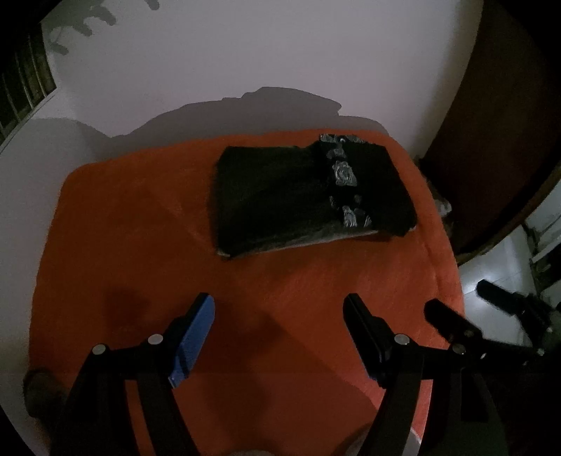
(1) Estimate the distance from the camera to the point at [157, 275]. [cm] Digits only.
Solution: 43.9
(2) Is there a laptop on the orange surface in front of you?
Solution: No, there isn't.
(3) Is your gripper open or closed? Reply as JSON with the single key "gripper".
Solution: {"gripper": "open"}
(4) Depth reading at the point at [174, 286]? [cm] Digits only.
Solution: 43.2
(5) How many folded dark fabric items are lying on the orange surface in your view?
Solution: There is one folded dark fabric item.
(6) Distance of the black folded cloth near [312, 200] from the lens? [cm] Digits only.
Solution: 47.2
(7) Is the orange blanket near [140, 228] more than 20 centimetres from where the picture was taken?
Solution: Yes
